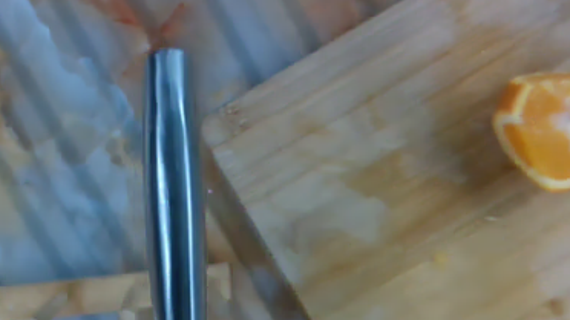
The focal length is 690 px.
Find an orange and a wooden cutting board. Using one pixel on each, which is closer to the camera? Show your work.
Orange: pixel (567, 118), depth: about 36.5 cm
Wooden cutting board: pixel (465, 274), depth: about 40.8 cm
Comparison: 36.5 < 40.8
Answer: orange
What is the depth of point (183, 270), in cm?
16.2
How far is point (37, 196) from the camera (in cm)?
41.5
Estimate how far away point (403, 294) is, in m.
0.408
